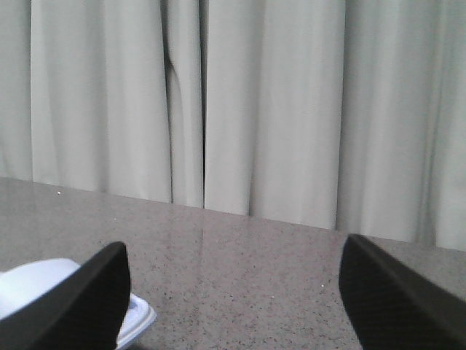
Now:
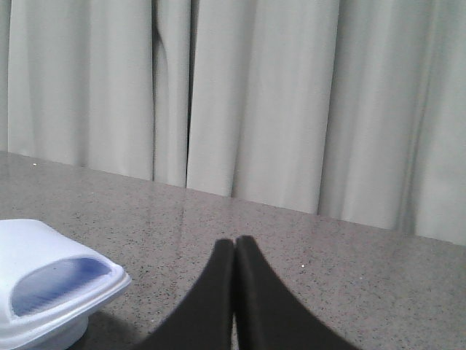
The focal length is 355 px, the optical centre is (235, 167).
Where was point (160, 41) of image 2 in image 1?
[172, 69]
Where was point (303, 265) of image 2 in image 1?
[322, 285]
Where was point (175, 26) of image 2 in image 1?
[186, 54]
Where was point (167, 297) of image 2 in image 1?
[191, 323]
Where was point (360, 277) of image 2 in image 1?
hidden
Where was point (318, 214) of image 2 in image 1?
[336, 230]
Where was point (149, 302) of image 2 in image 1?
[174, 329]
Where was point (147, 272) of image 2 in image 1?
[170, 298]
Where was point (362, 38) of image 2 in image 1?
[369, 53]
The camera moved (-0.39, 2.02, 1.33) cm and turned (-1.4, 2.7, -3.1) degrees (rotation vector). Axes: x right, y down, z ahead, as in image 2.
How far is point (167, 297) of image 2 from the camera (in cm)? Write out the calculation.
Same point in image 1: (191, 323)
Lens distortion: small
With the camera's turn undone = (191, 323) rotated by (1.4, -2.7, 3.1) degrees = (166, 311)
Disparity in y = 311 − 297 = 14 px
Pixels from centre = 311 − 167 = 144 px
Depth = (focal length × move down − pixels from centre × move ahead) / disparity = (355 × 2.02 − 144 × 1.33) / 14 = (717.1 − 191.52) / 14 = 525.58 / 14 = 37.5 cm
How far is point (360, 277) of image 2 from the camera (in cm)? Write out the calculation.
Same point in image 1: hidden, so can't triangulate
Depth ≈ 45.9 cm
